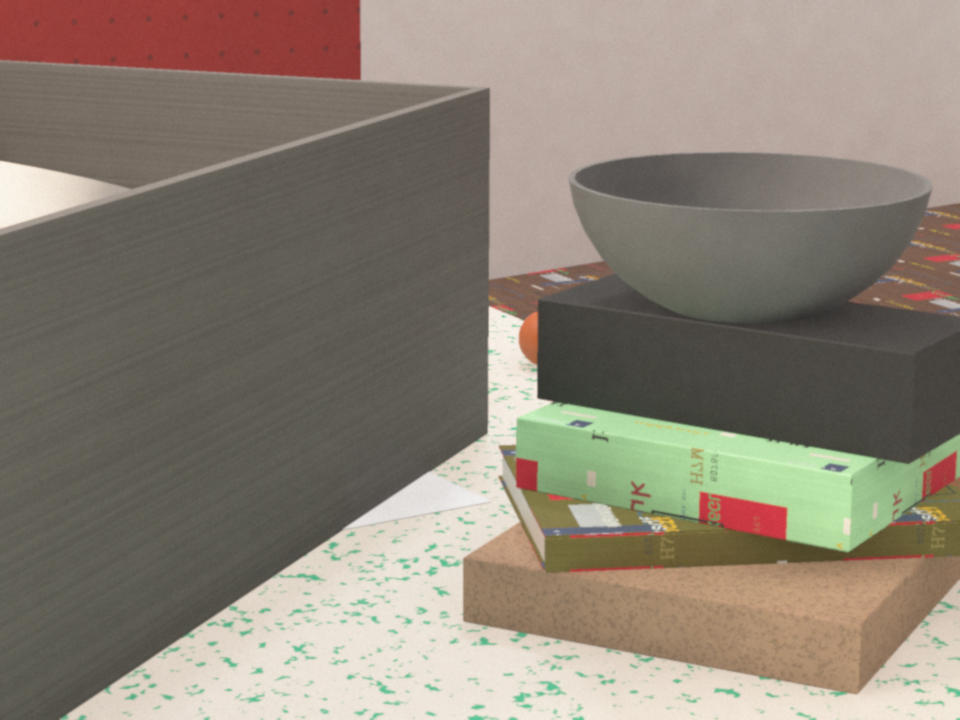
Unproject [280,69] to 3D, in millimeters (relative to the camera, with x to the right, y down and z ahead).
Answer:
(-173, -251, 1936)

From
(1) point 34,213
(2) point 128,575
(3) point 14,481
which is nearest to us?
(3) point 14,481

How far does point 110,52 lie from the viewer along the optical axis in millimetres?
1861

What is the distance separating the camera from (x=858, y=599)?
1031 mm

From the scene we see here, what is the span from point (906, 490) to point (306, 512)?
0.32 m

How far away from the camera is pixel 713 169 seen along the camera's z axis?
3.929 ft

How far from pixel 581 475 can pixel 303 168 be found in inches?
8.36

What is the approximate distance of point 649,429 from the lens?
110.4 centimetres

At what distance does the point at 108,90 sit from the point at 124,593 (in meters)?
0.53

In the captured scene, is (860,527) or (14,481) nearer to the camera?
(14,481)

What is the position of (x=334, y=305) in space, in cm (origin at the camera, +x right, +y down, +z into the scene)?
(-7.8, -2.9, 119.5)

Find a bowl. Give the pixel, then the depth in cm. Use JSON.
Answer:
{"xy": [748, 245], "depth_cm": 103.5}

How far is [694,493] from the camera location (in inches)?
42.43

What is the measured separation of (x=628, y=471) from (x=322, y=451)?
18.8cm

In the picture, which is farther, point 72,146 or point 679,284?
point 72,146

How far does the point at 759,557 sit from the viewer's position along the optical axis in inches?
42.40

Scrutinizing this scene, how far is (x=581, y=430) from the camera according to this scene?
1.10 metres

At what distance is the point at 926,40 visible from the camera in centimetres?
582.3
